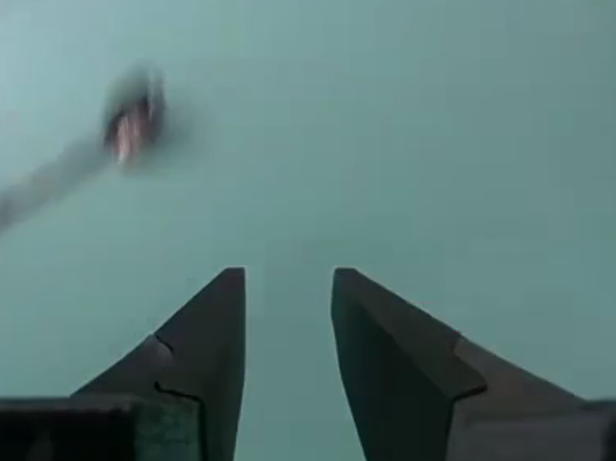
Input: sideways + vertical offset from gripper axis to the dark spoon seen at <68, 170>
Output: Aligning the claw with the dark spoon seen at <68, 170> in the tool frame takes 0.120 meters to the left and 0.040 meters down.
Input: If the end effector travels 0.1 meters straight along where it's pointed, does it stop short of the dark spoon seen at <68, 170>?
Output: Yes.
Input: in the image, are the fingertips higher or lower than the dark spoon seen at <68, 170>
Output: The fingertips are lower in the image.
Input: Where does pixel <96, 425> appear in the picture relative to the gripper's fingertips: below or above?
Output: Pixel <96, 425> appears below the gripper's fingertips in the picture.
